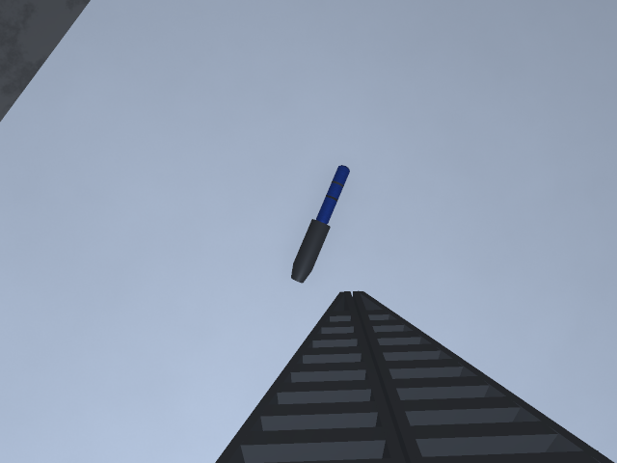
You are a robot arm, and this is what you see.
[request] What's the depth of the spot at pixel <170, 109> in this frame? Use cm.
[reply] About 13.4 cm.
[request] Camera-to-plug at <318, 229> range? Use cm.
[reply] About 12.8 cm.
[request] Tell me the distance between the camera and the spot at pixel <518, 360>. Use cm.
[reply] About 14.4 cm.
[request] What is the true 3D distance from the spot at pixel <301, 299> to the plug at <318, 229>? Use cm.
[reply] About 3.7 cm.
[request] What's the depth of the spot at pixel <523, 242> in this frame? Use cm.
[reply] About 14.6 cm.
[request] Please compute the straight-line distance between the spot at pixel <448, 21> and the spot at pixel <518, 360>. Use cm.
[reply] About 18.4 cm.
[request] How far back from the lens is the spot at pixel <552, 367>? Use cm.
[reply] About 14.5 cm.
